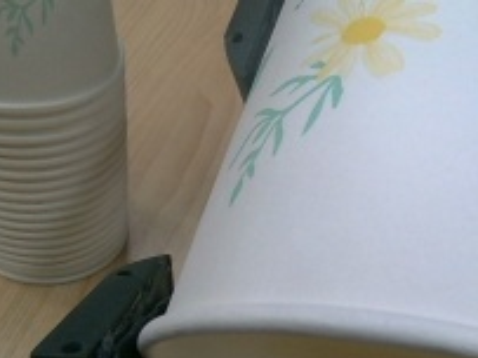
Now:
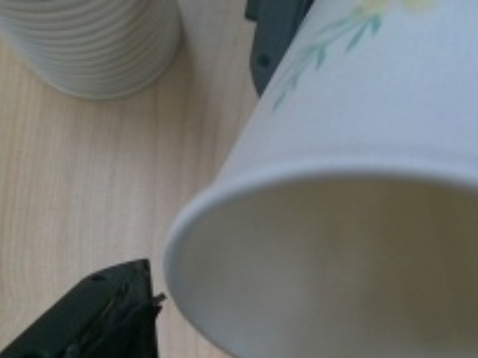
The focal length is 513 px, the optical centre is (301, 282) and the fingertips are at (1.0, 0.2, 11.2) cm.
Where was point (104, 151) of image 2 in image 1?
[12, 328]
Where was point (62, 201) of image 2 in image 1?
out of view
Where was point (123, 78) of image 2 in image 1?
[55, 263]
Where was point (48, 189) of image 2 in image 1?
out of view
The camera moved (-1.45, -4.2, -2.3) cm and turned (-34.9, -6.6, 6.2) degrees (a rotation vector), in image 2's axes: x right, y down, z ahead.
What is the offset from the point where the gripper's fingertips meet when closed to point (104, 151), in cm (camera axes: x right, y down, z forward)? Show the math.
Same point in image 1: (12, 328)
Lens distortion: small
Without the rotation = (12, 328) rotated by (34.9, 6.6, -6.2) degrees = (46, 29)
Parallax in y = 29 - 151 = -122 px
Pixels from centre = 29 - 282 = -253 px
Depth = (focal length · move down - pixels from centre · move ahead) / parallax = (513 · (-4.2) - (-253) · (-2.3)) / (-122) = (-2154.6 - 581.9) / (-122) = -2736.5 / (-122) = 22.4 cm
Right of the camera = (x - centre x) · depth / focal length = (104 - 301) · 22.4 / 513 = -8.6 cm
Down from the camera = (y - centre y) · depth / focal length = (151 - 282) · 22.4 / 513 = -5.7 cm
Offset = (right, down, depth) - fingertips = (-8.6, -5.7, 22.4) - (1.0, 0.2, 11.2) = (-9.6, -5.9, 11.2) cm
Is that point where the fingertips would close? no
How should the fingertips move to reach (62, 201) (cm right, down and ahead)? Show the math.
Same point in image 1: out of view, so can't triangulate
Depth by eye ≈ 22.3 cm
Right of the camera = (x - centre x) · depth / focal length = (62 - 301) · 22.3 / 513 = -10.4 cm
Down from the camera = (y - centre y) · depth / focal length = (201 - 282) · 22.3 / 513 = -3.5 cm
Offset = (right, down, depth) - fingertips = (-10.4, -3.5, 22.3) - (1.0, 0.2, 11.2) = (-11.4, -3.7, 11.1) cm
Is that point where the fingertips would close? no
